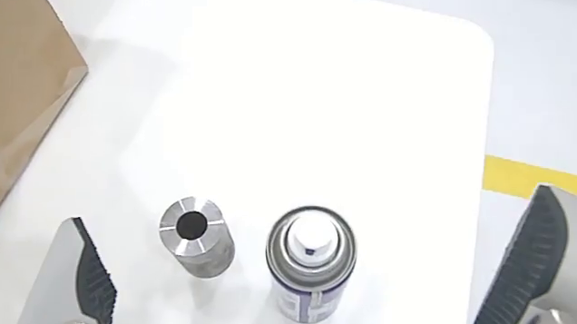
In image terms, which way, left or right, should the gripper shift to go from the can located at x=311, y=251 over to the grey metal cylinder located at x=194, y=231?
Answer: Left
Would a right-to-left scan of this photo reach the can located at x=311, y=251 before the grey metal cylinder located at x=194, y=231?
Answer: Yes
